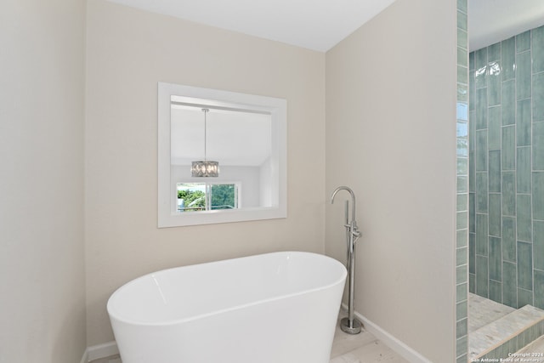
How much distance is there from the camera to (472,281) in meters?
2.12

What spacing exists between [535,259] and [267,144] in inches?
187

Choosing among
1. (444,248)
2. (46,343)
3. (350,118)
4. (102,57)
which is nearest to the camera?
(46,343)

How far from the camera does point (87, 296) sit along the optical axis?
1.79 metres

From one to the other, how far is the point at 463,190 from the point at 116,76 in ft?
7.86

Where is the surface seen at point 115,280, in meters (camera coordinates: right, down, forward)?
(-1.13, 0.72, 1.86)

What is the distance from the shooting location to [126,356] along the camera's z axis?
3.98ft

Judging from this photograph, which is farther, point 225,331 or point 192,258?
point 192,258

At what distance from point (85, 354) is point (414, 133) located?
269 cm

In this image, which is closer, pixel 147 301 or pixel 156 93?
pixel 147 301

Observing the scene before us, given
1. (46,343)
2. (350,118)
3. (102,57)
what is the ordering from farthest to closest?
(350,118) → (102,57) → (46,343)

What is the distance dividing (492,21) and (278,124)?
67.9 inches

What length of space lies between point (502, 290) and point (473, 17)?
2.03 m

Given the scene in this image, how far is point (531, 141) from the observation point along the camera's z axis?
1.86m

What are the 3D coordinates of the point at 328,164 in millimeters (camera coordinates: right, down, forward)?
(566, -170, 2578)

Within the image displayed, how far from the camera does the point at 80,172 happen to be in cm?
168

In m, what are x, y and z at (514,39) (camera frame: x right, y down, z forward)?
(1.78, -1.04, 1.89)

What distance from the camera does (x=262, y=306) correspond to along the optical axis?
4.37 ft

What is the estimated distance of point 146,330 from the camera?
1.15m

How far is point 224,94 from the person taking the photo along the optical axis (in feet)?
7.13

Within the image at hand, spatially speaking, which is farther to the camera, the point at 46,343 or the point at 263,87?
the point at 263,87

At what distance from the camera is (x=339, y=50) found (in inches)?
95.2

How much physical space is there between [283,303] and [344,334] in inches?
40.7
